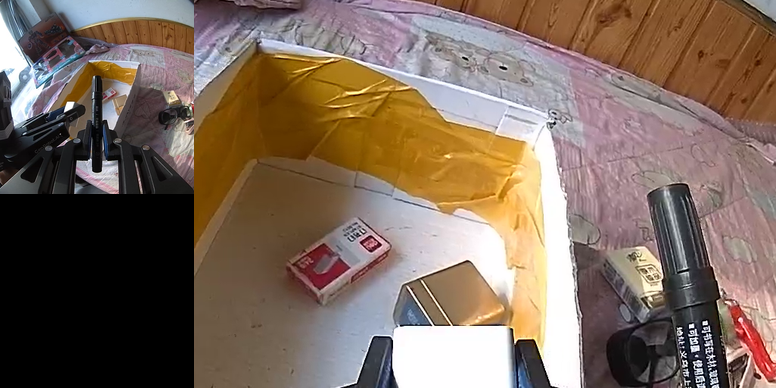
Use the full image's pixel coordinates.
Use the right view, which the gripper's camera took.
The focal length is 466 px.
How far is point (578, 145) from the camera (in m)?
0.542
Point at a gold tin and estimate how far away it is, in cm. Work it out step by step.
Location: (454, 298)
Endpoints: (398, 294), (494, 293)
Apparent size = √((494 − 398)² + (294 − 293)²) = 96 px
Physical size ≈ 6.2 cm
Depth = focal length × physical size / apparent size = 466 × 6.2 / 96 = 30.1 cm
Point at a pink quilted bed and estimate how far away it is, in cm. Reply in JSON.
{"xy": [740, 172], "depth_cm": 65.3}
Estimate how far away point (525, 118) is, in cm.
32.6
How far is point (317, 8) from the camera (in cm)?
60.3
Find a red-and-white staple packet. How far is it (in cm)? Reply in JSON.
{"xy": [339, 257], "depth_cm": 32.1}
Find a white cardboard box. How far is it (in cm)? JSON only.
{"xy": [559, 247], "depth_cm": 24.3}
